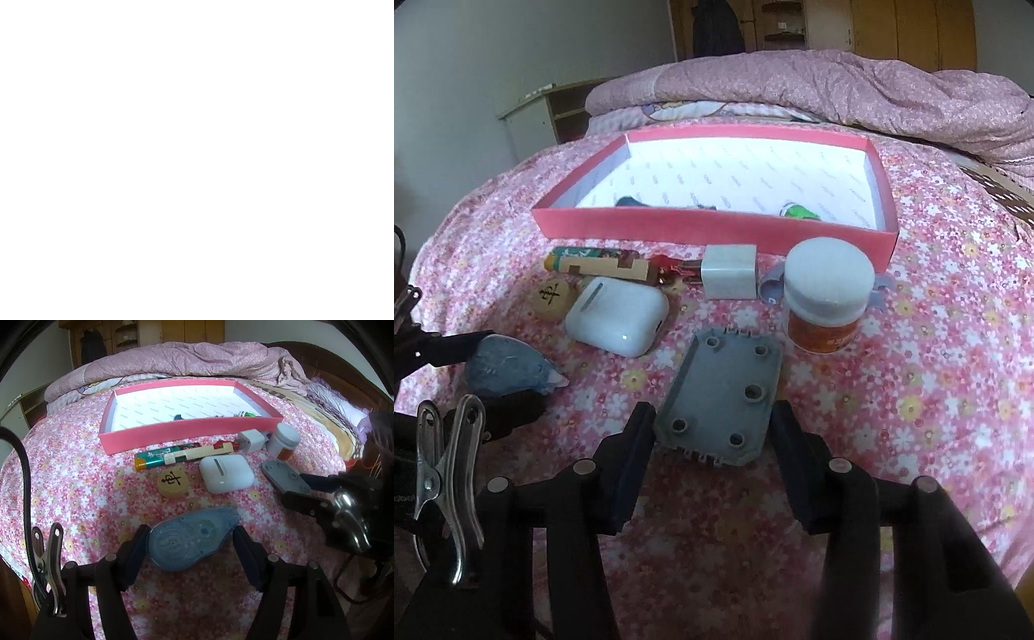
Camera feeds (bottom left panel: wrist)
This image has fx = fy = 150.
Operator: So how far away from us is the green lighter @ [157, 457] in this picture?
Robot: approximately 160 mm
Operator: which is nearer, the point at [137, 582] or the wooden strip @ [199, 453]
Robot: the point at [137, 582]
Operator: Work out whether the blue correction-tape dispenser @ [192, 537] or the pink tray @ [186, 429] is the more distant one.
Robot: the pink tray
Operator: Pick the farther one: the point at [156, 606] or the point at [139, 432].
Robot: the point at [139, 432]
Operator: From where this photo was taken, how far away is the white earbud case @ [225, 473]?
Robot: approximately 143 mm
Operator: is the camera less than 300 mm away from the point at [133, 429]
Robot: yes
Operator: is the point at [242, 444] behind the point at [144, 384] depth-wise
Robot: no
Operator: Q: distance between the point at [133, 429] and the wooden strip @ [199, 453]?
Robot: approximately 80 mm
